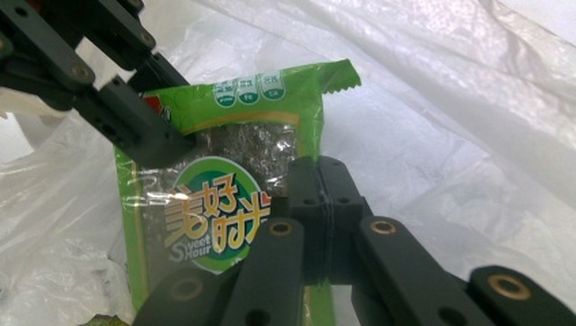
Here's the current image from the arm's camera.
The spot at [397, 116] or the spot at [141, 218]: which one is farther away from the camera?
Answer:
spot at [397, 116]
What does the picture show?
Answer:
Black robotic gripper fingers are around a green snack packet lying on crinkled white plastic.
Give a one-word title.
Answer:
Snack
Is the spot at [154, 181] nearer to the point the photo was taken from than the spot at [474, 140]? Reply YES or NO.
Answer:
YES
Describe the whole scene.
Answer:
A green packet with a clear window and a round green logo sits on crumpled, translucent white plastic. Black jointed gripper fingers with brass-coloured fittings reach in from the upper left and the bottom right. Part of another item is just visible at the lower left edge.
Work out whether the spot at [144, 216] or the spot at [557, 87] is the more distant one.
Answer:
spot at [557, 87]
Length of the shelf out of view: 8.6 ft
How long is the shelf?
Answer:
The shelf is 8.6 ft long.
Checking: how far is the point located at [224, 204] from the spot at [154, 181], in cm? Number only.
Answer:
3
